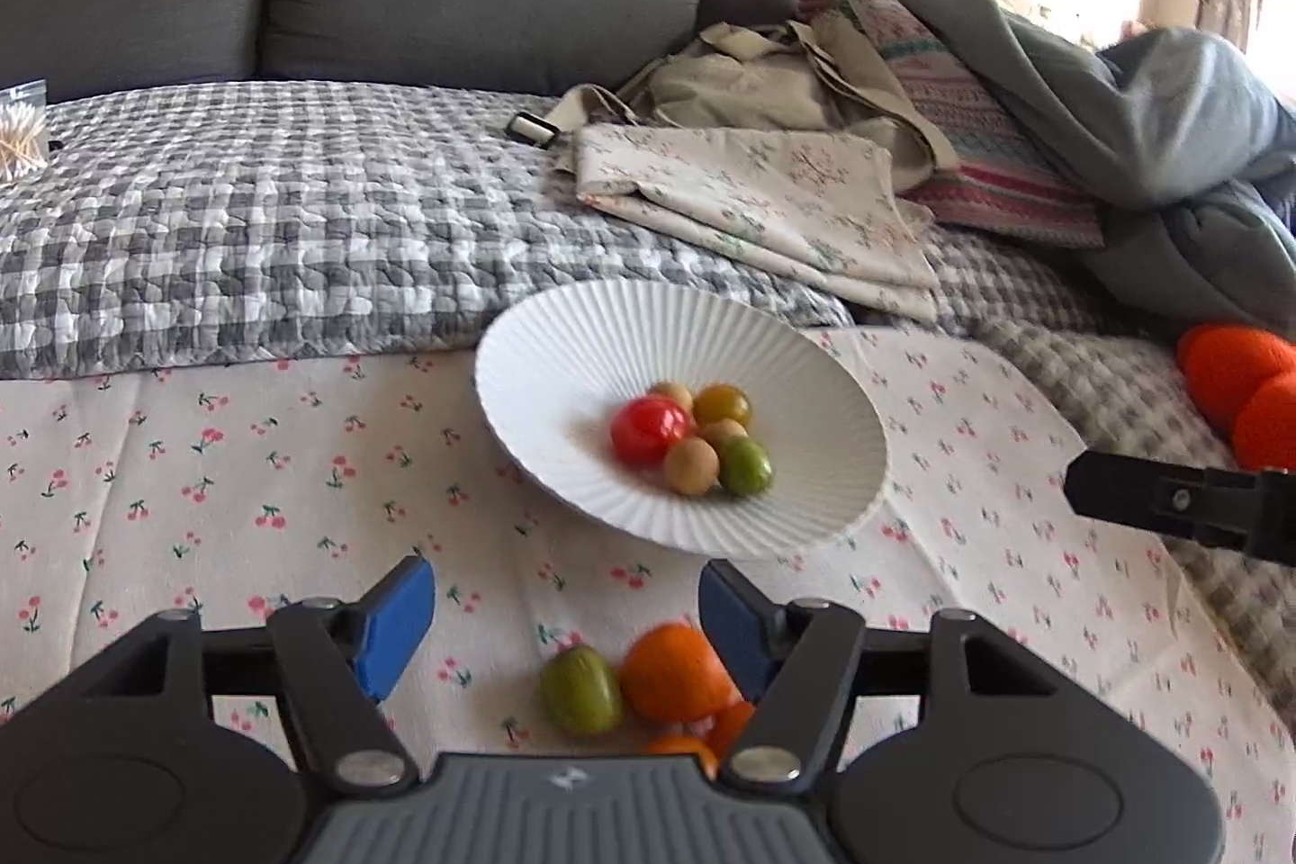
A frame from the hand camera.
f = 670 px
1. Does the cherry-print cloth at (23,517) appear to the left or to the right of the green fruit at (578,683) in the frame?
left
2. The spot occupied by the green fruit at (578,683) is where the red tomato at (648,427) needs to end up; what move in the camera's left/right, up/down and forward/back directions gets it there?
0.035 m to the left, 0.086 m down, 0.102 m back
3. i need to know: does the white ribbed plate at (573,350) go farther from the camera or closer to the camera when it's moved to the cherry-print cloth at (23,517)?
closer
